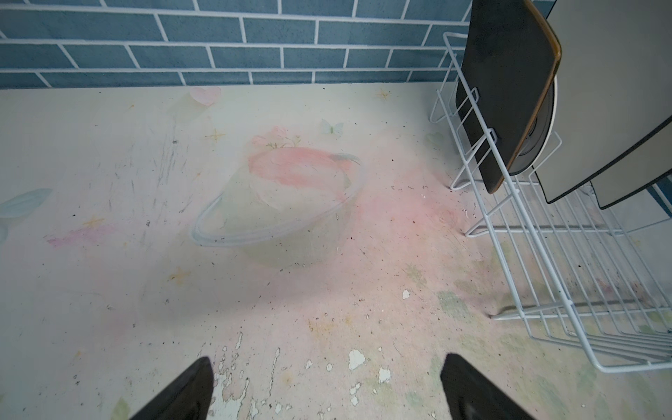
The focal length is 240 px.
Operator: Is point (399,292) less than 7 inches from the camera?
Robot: no
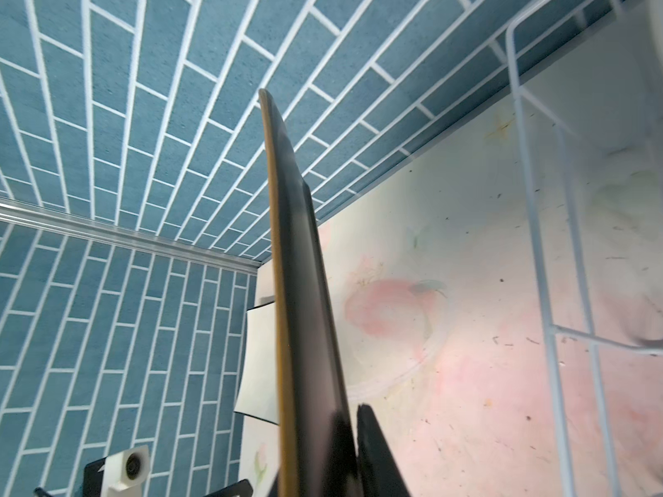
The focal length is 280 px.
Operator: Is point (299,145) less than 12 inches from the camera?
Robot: no
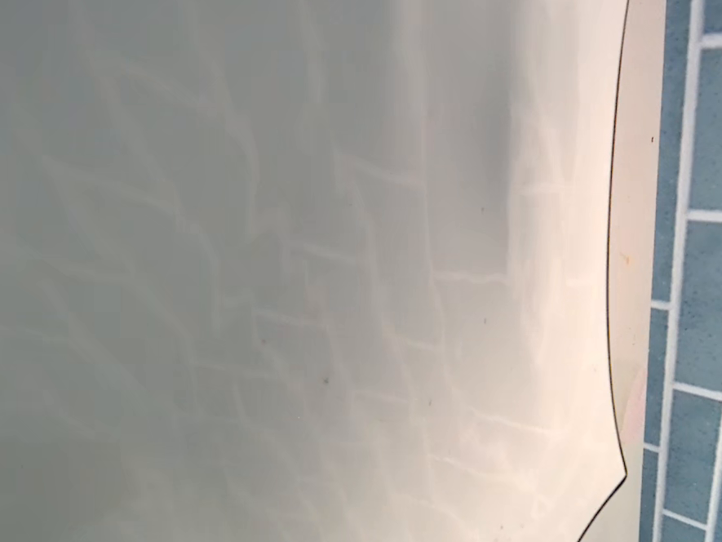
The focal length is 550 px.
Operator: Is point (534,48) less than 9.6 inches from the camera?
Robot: yes
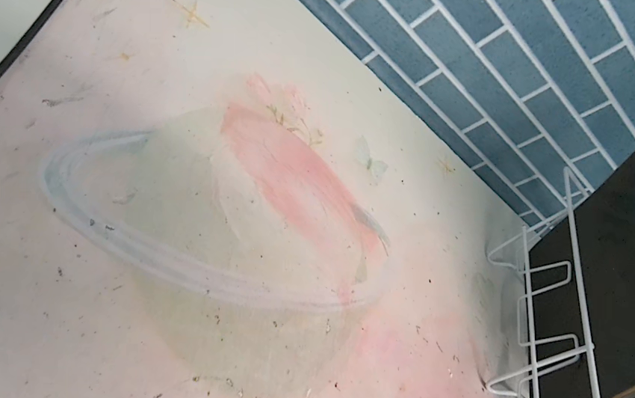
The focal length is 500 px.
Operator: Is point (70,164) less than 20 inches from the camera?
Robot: yes
